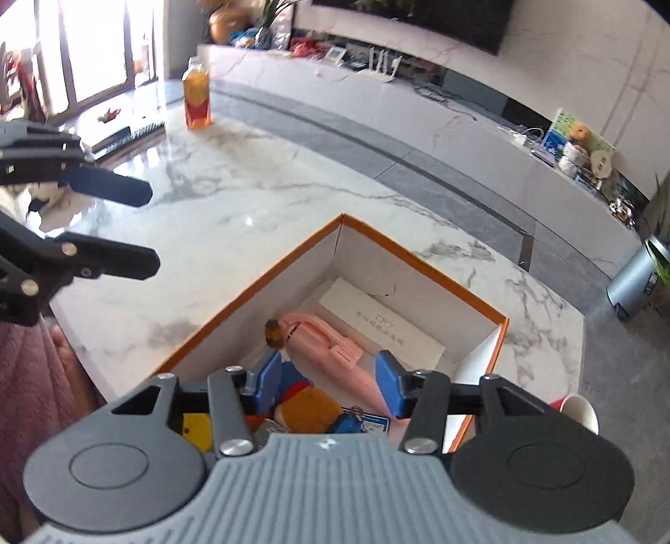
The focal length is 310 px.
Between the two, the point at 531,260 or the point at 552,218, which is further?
the point at 552,218

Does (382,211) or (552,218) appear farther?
(552,218)

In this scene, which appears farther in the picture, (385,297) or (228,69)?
(228,69)

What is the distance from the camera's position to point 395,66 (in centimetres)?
148.3

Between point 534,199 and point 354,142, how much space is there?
992mm

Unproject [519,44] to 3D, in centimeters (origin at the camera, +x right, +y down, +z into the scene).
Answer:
(96.0, -120.8, 103.2)

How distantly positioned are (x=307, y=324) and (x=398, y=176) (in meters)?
1.231

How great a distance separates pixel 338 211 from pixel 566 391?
44.2 centimetres

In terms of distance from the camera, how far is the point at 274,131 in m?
1.485

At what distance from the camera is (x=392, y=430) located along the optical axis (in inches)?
10.32

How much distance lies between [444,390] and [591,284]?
1.661m

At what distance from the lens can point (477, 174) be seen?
4.800 feet

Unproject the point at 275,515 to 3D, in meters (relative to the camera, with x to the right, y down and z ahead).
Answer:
(-0.008, 0.034, 0.036)

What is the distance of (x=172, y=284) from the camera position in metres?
0.346

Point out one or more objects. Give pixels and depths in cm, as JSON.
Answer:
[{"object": "small blue-and-white card", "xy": [374, 423], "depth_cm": 26.4}, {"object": "red label", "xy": [198, 113], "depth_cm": 60.4}, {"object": "pale pink plastic case", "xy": [335, 347], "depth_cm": 28.6}]

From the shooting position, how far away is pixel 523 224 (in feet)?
4.377

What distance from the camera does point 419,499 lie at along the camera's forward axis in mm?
40

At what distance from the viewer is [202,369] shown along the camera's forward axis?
0.216 metres
